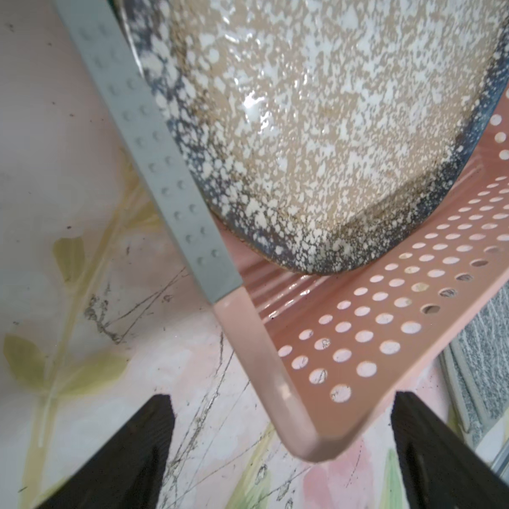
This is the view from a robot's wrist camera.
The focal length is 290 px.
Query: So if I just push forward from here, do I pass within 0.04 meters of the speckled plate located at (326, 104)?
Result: No
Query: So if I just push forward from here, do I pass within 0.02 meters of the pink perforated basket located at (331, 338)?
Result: No
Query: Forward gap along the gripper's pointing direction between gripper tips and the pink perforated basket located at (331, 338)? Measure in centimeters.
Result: 5 centimeters
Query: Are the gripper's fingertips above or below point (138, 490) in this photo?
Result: Above
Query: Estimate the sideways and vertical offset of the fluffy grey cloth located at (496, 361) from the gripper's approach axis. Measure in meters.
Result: Right: 0.19 meters and down: 0.11 meters
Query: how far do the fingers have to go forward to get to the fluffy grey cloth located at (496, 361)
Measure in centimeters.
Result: 12 centimeters
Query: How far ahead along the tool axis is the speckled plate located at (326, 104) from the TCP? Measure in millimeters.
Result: 95 millimeters
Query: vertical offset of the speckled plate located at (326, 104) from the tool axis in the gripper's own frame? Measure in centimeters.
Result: Up: 8 centimeters
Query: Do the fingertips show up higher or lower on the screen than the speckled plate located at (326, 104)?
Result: Lower
